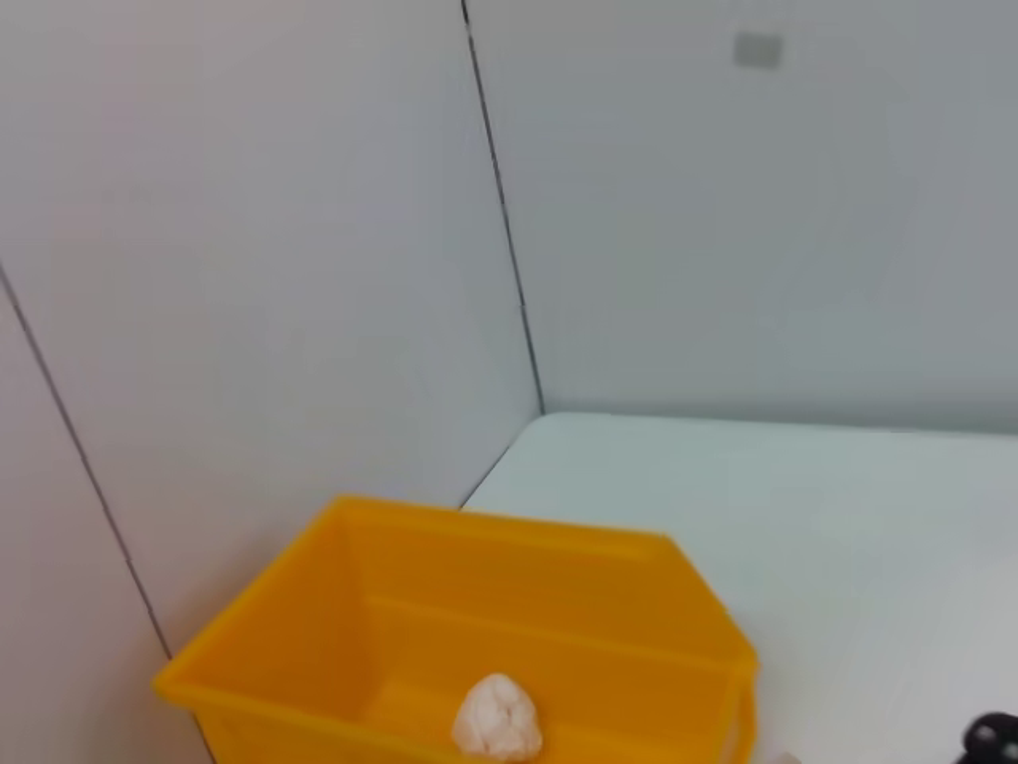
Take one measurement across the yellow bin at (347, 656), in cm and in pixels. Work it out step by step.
True size ≈ 23.5 cm
Edges: (204, 631), (738, 631)
Size in the image = 738 - 204 = 534 px
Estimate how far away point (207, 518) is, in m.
0.487
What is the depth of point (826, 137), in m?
0.629
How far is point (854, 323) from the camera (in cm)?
67.8
